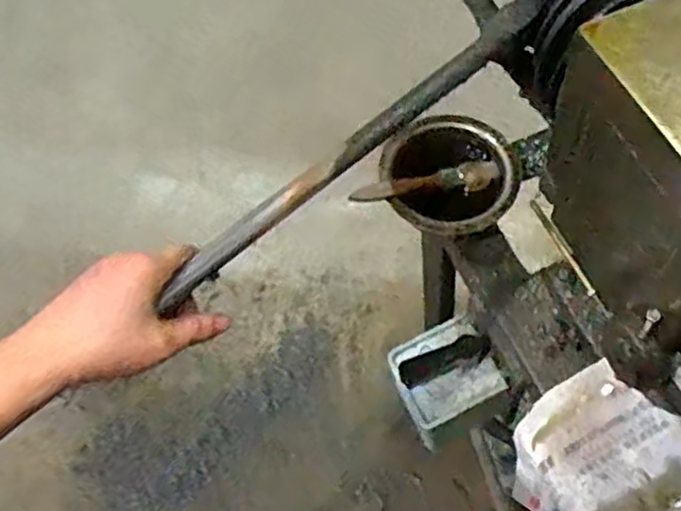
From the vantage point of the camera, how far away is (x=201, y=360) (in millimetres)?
1454

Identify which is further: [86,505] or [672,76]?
[86,505]

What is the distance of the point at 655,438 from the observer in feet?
1.827

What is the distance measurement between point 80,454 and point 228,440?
25.2 centimetres

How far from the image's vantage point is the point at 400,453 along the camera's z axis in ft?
4.313

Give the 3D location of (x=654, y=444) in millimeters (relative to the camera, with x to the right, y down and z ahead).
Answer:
(260, 157, 555)

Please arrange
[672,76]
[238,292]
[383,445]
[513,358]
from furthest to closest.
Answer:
[238,292] > [383,445] > [513,358] > [672,76]

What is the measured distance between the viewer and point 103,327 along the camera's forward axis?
441mm

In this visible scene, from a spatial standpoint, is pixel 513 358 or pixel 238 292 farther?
pixel 238 292

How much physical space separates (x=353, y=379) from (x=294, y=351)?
0.479 ft

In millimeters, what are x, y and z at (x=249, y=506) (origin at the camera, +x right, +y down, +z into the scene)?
(-149, 445, 1335)

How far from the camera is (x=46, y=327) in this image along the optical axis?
43.9cm

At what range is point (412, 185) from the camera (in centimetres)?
67.4

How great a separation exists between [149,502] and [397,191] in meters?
0.942

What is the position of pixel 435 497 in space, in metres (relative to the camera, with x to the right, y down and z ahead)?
(0.177, 0.429, 1.270)

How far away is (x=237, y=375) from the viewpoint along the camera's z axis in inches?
57.13

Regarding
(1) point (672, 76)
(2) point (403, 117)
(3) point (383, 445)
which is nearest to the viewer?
(1) point (672, 76)

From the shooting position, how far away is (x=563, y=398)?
61.1 centimetres

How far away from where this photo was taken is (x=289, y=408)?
55.71 inches

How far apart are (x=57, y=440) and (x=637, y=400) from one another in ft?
3.708

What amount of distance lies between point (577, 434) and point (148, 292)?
14.51 inches

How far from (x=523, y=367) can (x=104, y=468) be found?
979mm

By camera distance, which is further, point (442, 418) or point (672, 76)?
point (442, 418)
